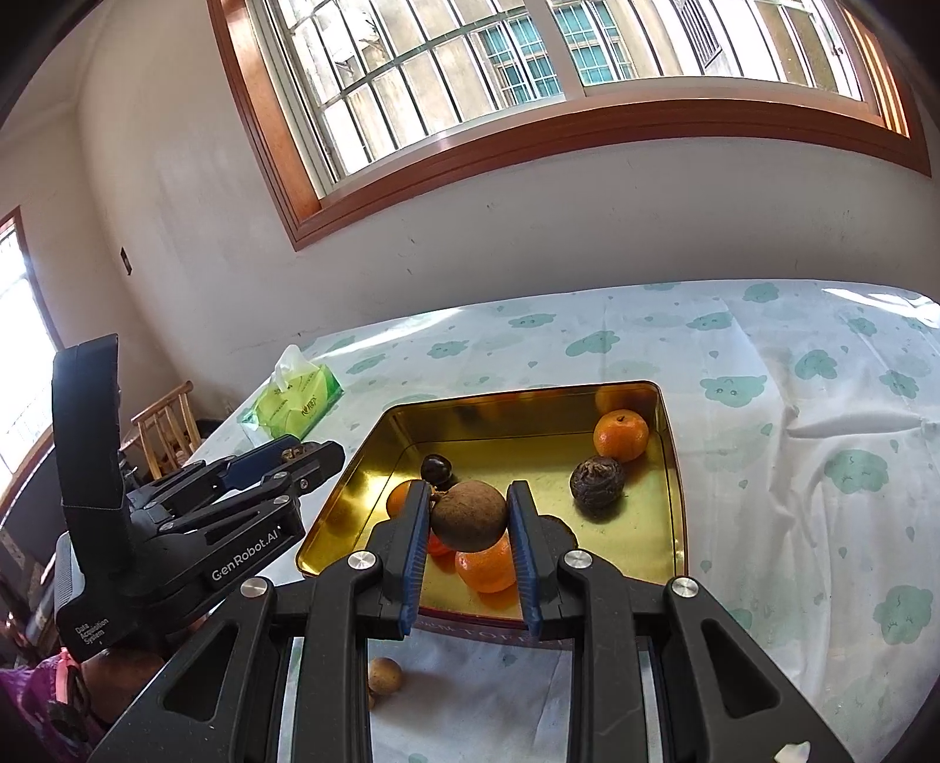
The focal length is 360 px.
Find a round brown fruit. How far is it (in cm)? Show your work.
Pixel: (471, 515)
Edges: (442, 542), (500, 493)
Span in the image = √((500 - 442)² + (542 - 493)²) = 76 px
Real span ≈ 2.5 cm
Depth = focal length · real span / span in the image = 360 · 2.5 / 76 = 11.8 cm
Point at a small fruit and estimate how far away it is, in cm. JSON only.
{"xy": [621, 433], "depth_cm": 23.7}
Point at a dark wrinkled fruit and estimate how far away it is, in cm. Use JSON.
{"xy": [598, 478], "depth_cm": 22.1}
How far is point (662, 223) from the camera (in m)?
0.486
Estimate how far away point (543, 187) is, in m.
0.538
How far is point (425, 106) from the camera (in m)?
0.682
